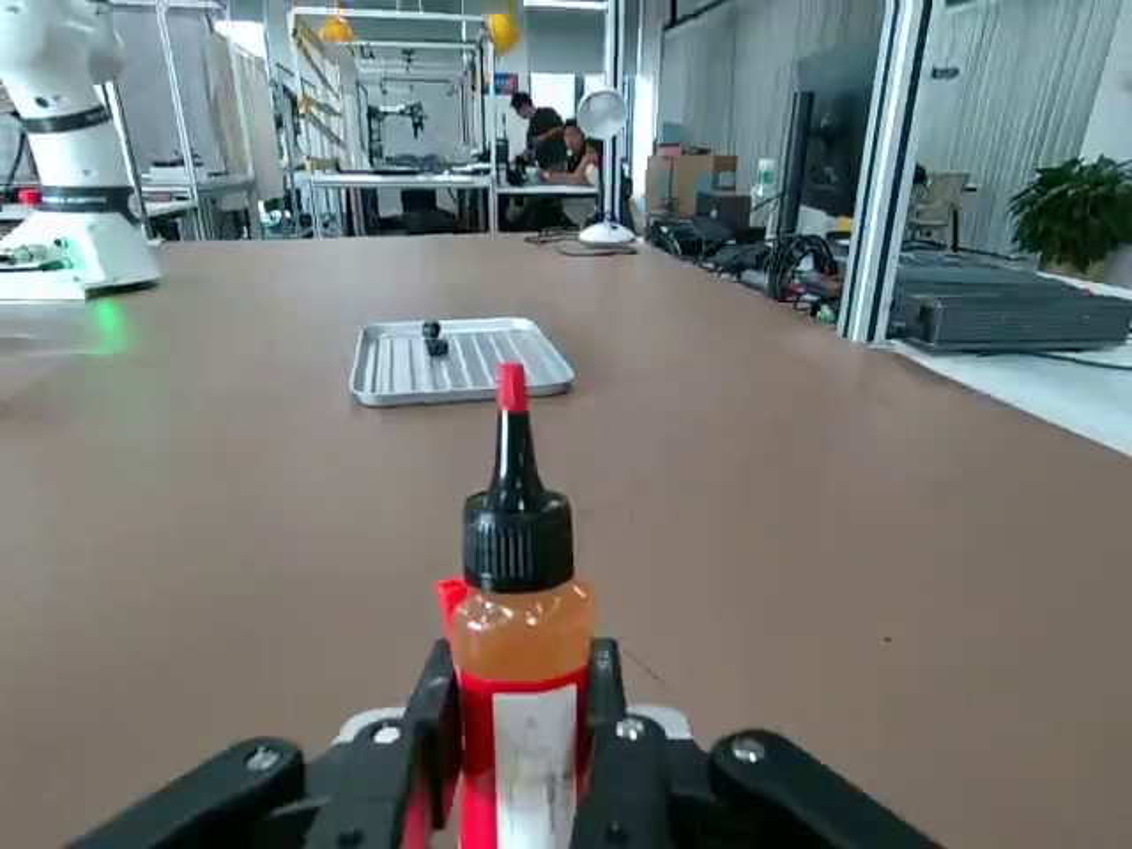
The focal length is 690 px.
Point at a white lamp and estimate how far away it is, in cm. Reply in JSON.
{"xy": [602, 119], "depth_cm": 149.3}
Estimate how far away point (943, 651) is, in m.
0.303
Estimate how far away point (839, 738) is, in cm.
25.7
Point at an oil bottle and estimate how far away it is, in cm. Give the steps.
Position in the image: (527, 646)
Edge pixels: (448, 612), (591, 601)
Span in the image = sqrt((591 - 448)^2 + (612 - 601)^2) = 143 px
True span ≈ 2.7 cm
Distance from the camera = focal length * true span / span in the image = 690 * 2.7 / 143 = 13.0 cm
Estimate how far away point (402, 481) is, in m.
0.453
